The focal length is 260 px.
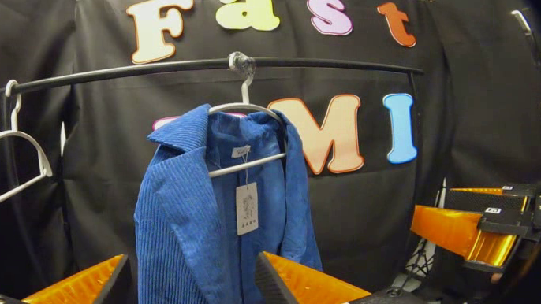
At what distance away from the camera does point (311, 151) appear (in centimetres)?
81.5

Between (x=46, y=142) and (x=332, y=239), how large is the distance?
1027 mm

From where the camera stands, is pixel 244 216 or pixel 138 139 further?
pixel 138 139

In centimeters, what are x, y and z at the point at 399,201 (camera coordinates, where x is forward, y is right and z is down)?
(86.0, 50.8, 20.5)

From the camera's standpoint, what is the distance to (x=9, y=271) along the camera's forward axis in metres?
0.312

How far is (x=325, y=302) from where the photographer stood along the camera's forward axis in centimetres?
9.0

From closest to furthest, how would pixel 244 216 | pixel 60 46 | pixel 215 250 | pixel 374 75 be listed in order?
1. pixel 215 250
2. pixel 244 216
3. pixel 60 46
4. pixel 374 75

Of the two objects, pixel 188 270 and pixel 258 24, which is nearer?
pixel 188 270

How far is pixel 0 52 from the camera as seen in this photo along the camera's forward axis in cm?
29.3

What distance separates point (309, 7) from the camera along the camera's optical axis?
0.830m

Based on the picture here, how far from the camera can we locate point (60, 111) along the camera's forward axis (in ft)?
1.993

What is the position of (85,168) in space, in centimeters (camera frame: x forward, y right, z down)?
(65.7, -59.4, 6.6)

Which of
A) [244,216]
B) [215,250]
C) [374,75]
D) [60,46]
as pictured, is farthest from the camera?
[374,75]

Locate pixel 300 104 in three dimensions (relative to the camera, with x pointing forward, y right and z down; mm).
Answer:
(804, 101, -171)

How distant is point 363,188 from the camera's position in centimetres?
85.4

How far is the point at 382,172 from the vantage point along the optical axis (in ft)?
2.831

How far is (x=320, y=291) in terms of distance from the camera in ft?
0.329

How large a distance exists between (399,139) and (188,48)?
84.1cm

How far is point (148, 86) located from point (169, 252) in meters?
0.719

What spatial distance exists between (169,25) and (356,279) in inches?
50.42

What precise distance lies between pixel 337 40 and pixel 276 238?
2.656ft

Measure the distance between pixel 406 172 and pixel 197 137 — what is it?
0.892m

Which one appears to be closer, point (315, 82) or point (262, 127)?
point (262, 127)
